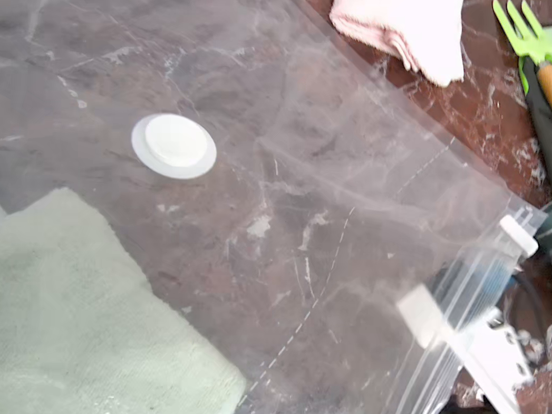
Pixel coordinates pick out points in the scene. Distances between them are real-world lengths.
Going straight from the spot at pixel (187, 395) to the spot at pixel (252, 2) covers 316mm.
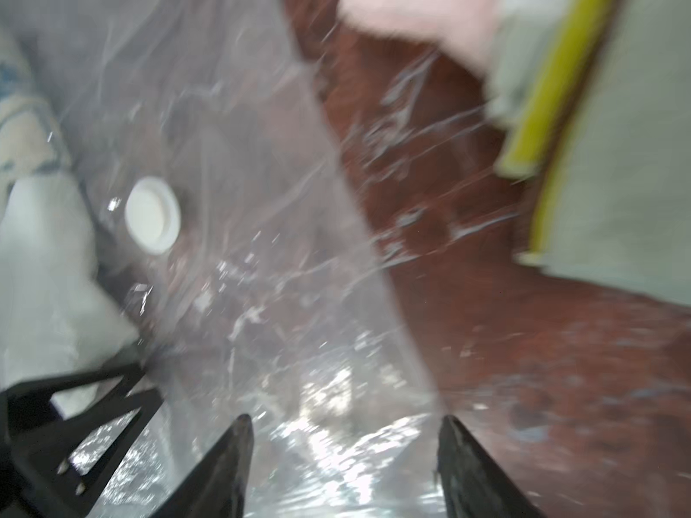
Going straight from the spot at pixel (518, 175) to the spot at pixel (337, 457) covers 199mm.
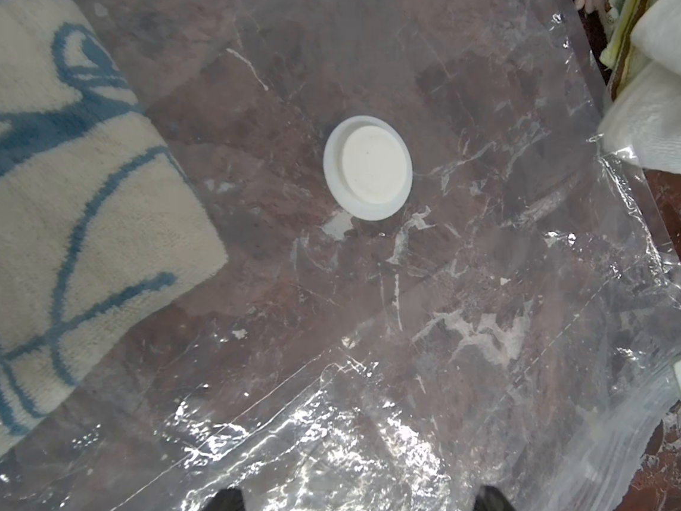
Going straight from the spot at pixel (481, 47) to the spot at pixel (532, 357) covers 196mm.
